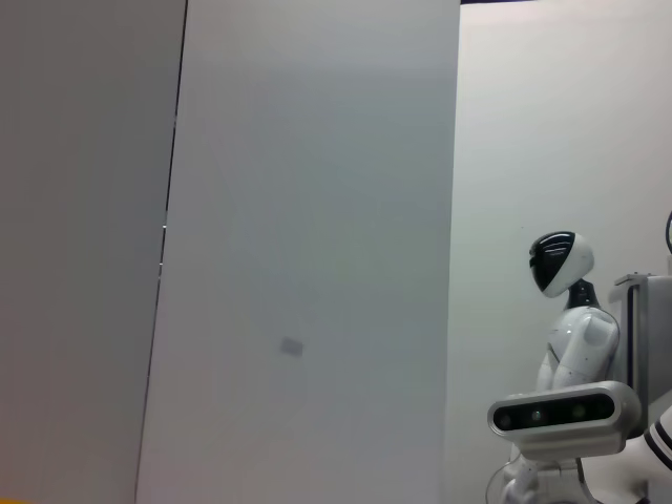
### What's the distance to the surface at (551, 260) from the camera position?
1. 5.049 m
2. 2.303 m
2

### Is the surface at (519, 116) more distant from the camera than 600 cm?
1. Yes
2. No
2

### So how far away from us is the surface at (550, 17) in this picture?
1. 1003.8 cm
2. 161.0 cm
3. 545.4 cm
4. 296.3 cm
4

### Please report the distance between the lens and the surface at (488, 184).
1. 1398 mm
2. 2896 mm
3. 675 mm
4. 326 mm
2

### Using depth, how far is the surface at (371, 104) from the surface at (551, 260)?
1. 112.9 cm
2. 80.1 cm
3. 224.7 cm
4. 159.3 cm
4

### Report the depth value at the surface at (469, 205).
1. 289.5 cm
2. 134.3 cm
1

